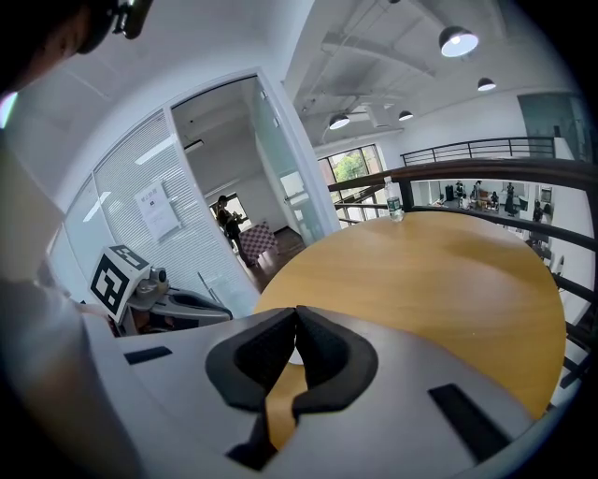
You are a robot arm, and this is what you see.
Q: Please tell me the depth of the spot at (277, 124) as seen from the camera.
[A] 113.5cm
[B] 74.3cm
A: A
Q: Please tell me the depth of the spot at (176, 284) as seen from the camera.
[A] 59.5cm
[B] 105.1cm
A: B
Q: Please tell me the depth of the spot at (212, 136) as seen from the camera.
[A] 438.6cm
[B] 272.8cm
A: B
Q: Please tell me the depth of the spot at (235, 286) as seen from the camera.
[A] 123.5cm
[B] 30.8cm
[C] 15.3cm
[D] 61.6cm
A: A
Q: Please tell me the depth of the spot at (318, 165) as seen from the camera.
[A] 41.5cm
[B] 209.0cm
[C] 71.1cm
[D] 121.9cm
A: D
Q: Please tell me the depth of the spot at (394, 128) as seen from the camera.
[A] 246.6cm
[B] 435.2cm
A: B
